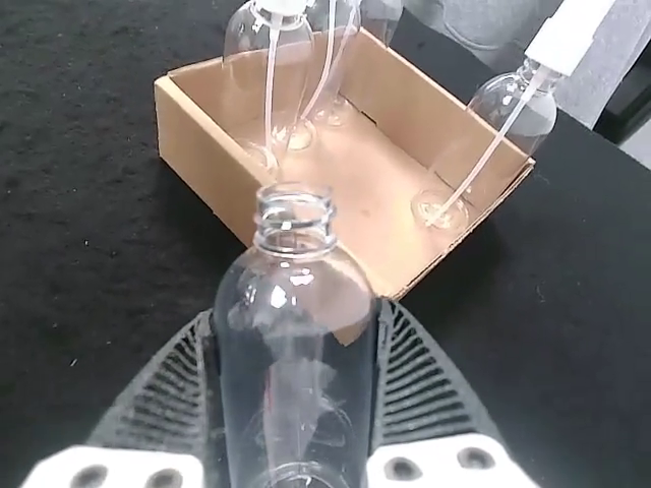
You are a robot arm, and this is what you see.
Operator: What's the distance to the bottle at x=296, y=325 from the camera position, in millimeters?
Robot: Roughly 110 mm
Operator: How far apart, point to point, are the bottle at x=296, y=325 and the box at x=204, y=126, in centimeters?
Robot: Roughly 13 cm
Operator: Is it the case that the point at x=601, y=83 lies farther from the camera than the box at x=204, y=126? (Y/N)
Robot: Y
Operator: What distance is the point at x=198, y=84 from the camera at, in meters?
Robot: Roughly 0.24 m
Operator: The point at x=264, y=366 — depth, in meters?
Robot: Roughly 0.11 m
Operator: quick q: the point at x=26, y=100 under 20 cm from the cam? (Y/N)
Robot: N
